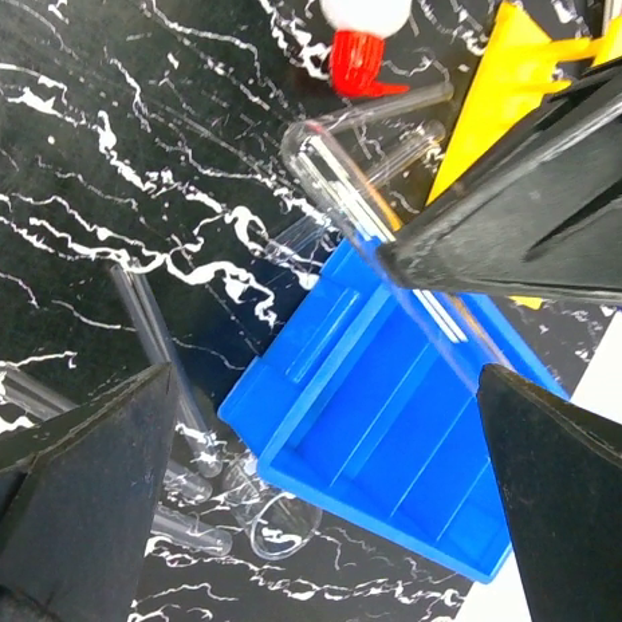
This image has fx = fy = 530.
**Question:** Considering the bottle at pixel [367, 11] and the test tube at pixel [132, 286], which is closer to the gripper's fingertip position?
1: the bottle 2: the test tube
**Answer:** 2

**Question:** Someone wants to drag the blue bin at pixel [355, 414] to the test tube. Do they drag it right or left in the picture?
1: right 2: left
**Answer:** 2

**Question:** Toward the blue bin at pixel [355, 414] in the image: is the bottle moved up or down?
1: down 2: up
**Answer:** 1

